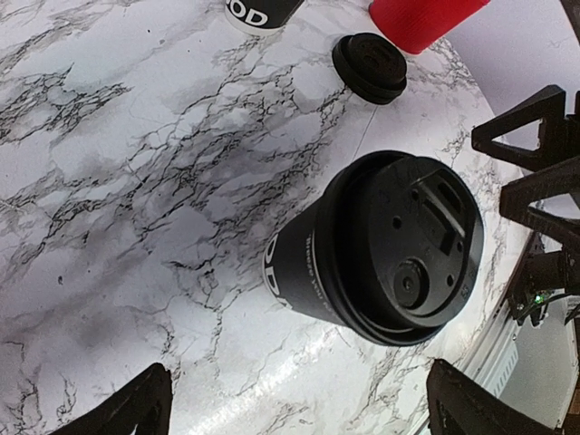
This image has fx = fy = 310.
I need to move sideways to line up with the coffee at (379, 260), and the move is 2.8 cm to the right.
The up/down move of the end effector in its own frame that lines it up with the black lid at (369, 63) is 11.9 cm up.
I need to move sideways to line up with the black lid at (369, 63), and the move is 7.3 cm to the right.
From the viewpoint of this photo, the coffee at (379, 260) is 10.2 cm away.
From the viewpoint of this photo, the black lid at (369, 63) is 27.6 cm away.
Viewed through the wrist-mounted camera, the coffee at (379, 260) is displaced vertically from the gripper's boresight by 3.3 cm up.
